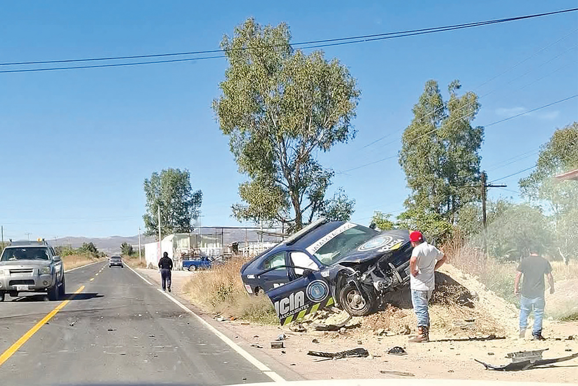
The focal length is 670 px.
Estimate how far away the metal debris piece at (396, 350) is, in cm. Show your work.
Opposite edges: (387, 351), (406, 351)
Actual span: about 29.8 cm
Apparent span = 406 - 387 = 19 px
Depth = focal length * actual span / apparent span = 670 * 29.8 / 19 = 1050.8 cm
